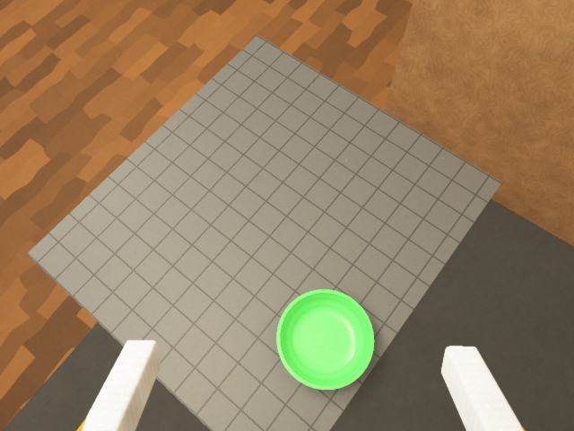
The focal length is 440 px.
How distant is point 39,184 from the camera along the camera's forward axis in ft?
4.21

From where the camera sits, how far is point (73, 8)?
155.4 centimetres

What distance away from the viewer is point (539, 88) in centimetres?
65.4

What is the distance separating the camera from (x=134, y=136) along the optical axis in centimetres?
133.6

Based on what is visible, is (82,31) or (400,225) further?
(82,31)

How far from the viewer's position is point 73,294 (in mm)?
401

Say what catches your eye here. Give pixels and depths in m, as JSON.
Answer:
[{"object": "bowl", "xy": [325, 339], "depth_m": 0.373}]

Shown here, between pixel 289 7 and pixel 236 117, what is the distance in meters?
1.22

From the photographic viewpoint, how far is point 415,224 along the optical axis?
415 millimetres

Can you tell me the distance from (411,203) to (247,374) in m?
0.22

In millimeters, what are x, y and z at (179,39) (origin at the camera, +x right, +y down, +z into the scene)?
(-364, -596, 1479)

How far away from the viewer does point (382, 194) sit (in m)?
0.43

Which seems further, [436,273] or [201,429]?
[436,273]

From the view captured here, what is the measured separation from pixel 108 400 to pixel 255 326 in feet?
0.94

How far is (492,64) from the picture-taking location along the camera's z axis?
671mm

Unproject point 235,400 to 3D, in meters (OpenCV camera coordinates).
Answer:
(-0.043, 0.154, 0.361)

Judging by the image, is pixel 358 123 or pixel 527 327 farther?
pixel 358 123

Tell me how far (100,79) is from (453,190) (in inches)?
52.49
